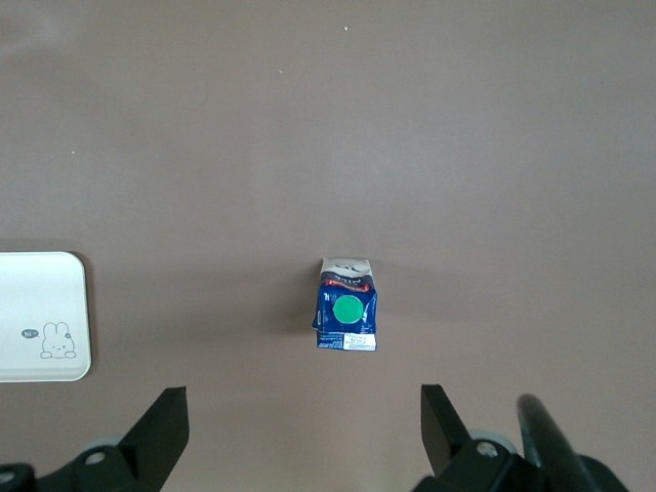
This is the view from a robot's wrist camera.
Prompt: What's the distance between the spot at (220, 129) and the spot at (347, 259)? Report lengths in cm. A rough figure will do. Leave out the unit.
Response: 29

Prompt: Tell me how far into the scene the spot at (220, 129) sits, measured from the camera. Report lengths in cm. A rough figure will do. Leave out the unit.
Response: 63

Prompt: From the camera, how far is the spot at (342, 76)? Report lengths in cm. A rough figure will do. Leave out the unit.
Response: 62

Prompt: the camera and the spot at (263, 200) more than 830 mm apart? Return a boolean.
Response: false

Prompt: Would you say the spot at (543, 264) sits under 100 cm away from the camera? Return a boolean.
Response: true

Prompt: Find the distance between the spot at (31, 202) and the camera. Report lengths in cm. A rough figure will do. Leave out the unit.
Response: 64

